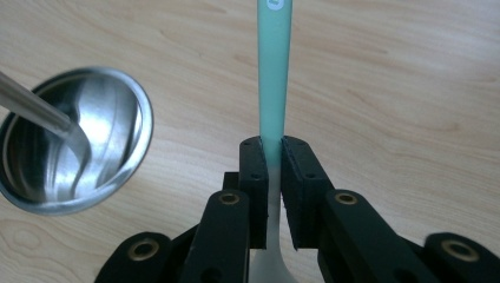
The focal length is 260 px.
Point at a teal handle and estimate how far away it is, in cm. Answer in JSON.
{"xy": [271, 35], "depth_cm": 8.0}
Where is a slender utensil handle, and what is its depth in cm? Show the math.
Position in the image: (19, 100)
Edge pixels: (24, 117), (38, 96)
Size in pixels = √((38 - 24)² + (117 - 96)²) = 25 px
Physical size ≈ 1.8 cm
Depth = focal length × physical size / size in pixels = 260 × 1.8 / 25 = 18.7 cm
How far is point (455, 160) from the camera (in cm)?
21.3
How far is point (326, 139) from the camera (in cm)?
22.5
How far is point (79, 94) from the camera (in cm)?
25.3
